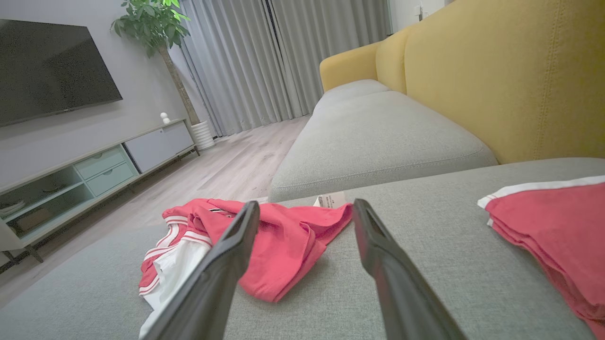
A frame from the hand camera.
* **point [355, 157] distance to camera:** 59.0 centimetres
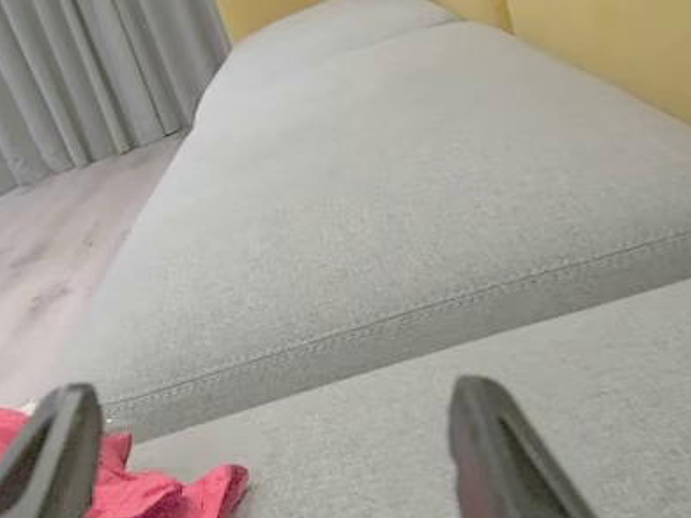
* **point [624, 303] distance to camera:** 43.3 centimetres
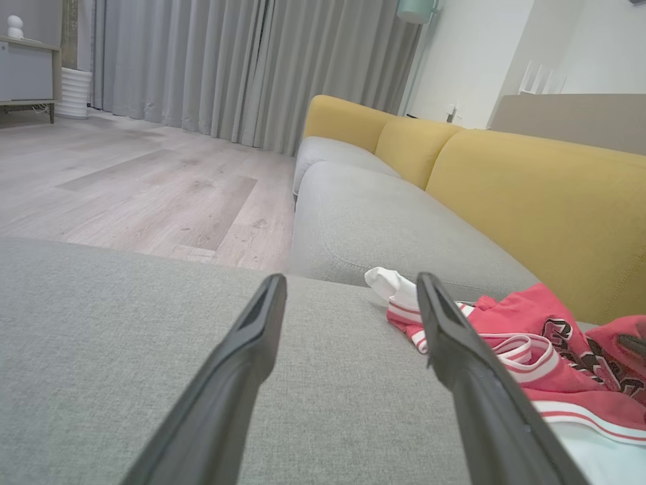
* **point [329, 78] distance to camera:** 333.5 centimetres
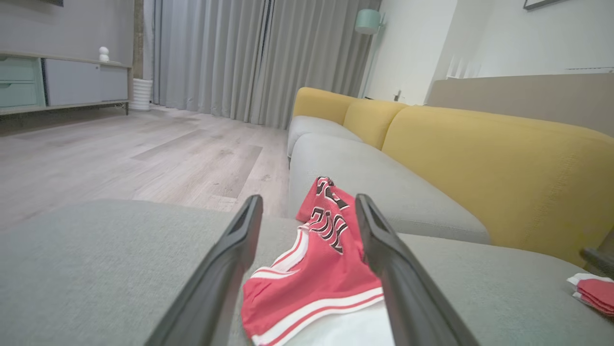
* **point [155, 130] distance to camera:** 207.6 centimetres
